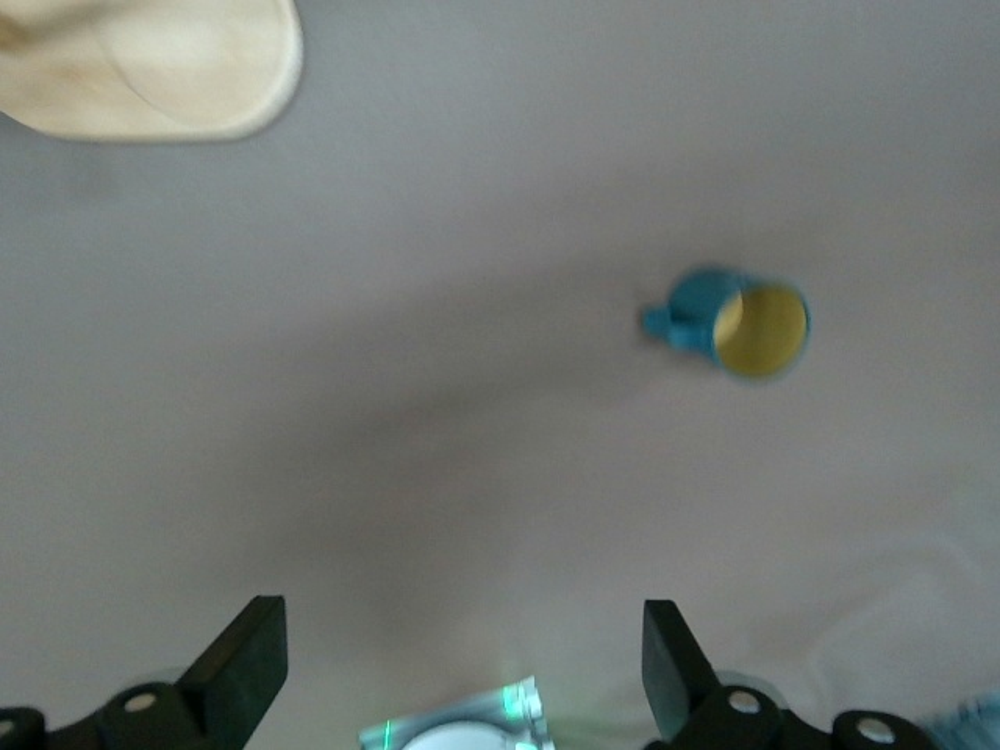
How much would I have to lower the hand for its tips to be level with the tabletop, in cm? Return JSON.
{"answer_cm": 36.2}

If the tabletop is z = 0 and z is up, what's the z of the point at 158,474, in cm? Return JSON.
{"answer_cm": 0.0}

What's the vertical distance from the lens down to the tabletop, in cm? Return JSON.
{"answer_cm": 49.8}

